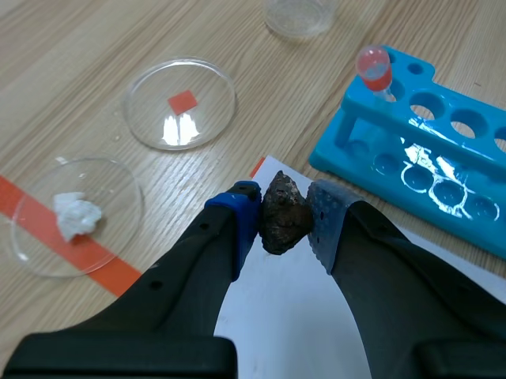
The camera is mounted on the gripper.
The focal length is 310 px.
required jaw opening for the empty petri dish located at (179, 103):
9.3 cm
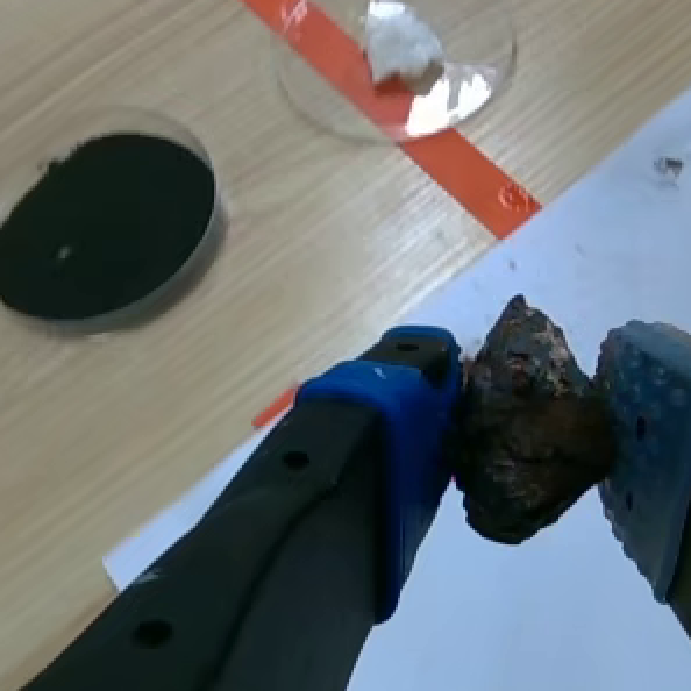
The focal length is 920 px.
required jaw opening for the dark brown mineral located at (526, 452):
2.5 cm
